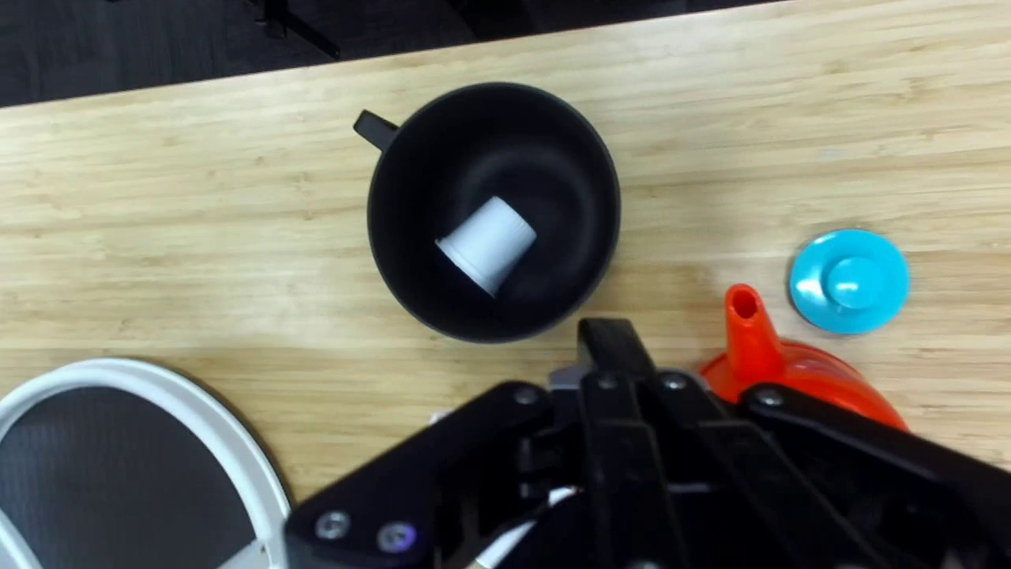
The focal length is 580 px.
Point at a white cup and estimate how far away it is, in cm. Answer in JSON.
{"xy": [490, 243], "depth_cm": 33.2}
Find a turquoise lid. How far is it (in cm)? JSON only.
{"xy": [850, 281], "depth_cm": 30.5}
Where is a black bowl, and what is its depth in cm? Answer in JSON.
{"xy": [545, 158], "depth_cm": 35.5}
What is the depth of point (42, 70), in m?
1.564
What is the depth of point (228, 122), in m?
0.414
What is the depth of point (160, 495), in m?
0.426
